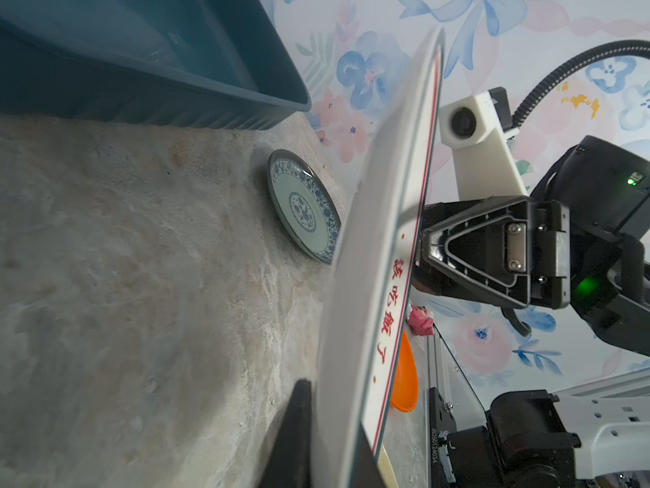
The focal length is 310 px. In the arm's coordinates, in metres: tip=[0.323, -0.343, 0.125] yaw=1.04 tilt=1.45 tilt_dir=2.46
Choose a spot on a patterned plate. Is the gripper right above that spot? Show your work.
Patterned plate: at (302, 201)
Going straight down, the gripper lands at: (126, 471)
Gap right in the image ≈ 0.088 m
Gap up in the image ≈ 0.287 m
Image right, in the arm's axes = (cos(yaw), sin(yaw)) = (cos(1.04), sin(1.04)) = (0.506, 0.862)
Image up, in the arm's axes = (-sin(yaw), cos(yaw)) = (-0.862, 0.506)
Move = gap right · image right + gap up · image up = 0.088 · (0.506, 0.862) + 0.287 · (-0.862, 0.506) = (-0.203, 0.221) m
Goal = tip + move = (0.323, -0.343) + (-0.203, 0.221) = (0.120, -0.122) m
Distance to move = √((-0.203)² + 0.221²) = 0.300 m
Lined up (within 0.02 m)? 0.300 ≥ 0.02, so no
